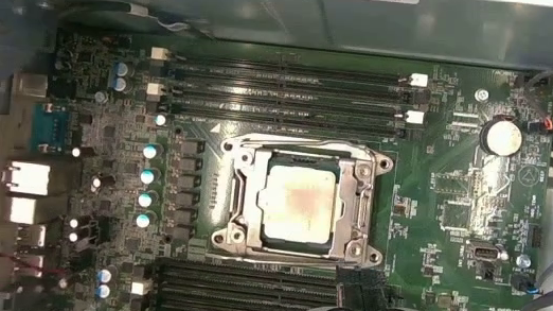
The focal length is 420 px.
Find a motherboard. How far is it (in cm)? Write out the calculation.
Pixel: (249, 169)
Opposite edges: (69, 203), (540, 217)
Apparent size = sqrt((540 - 69)^2 + (217 - 203)^2) = 471 px
True size: about 28.8 cm
Distance = focal length * true size / apparent size = 420 * 28.8 / 471 = 25.7 cm
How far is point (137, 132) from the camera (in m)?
0.258
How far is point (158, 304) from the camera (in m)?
0.251
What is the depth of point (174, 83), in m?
0.251
